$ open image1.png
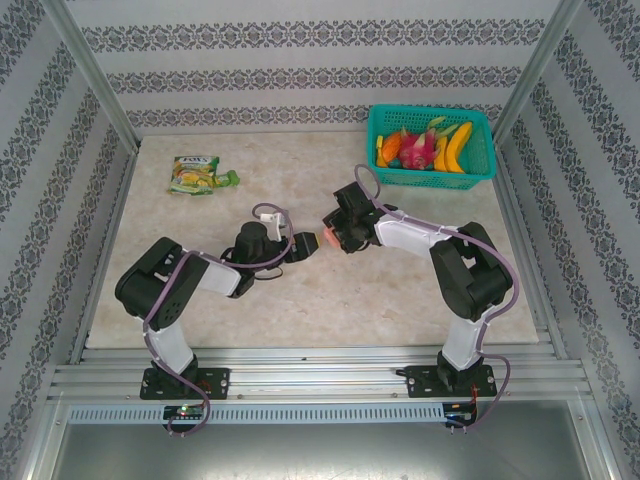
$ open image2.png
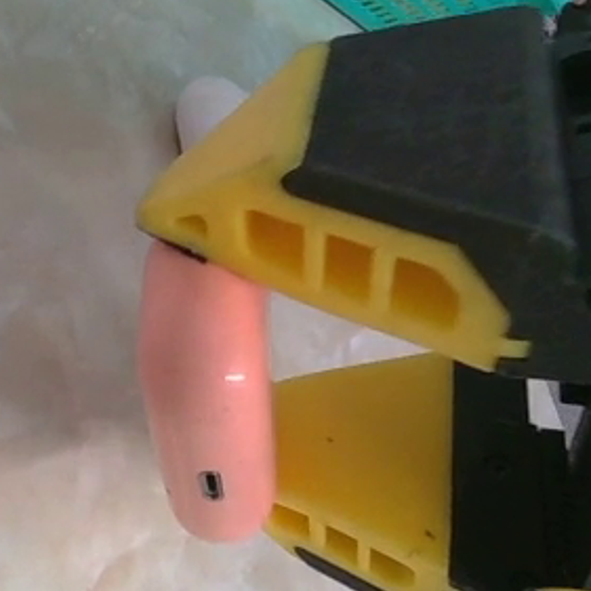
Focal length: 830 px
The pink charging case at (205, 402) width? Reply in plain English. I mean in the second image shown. Around 21 millimetres across.
